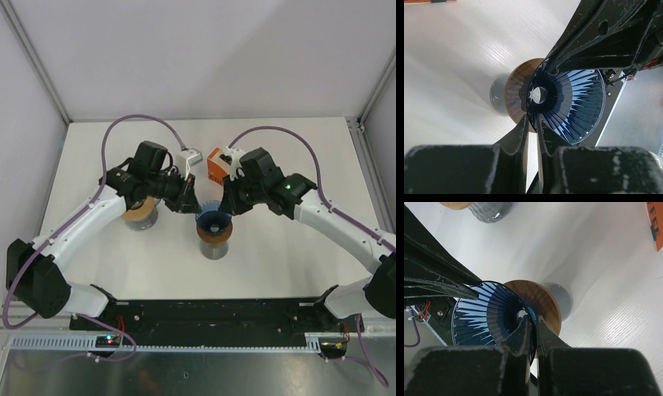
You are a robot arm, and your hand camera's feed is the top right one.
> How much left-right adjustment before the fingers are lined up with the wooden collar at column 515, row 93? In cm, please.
Left 2.2 cm.
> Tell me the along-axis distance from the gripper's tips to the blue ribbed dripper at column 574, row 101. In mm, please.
About 43 mm.
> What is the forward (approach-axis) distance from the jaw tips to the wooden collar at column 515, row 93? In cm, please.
About 4.7 cm.
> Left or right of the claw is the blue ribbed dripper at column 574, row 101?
Right.
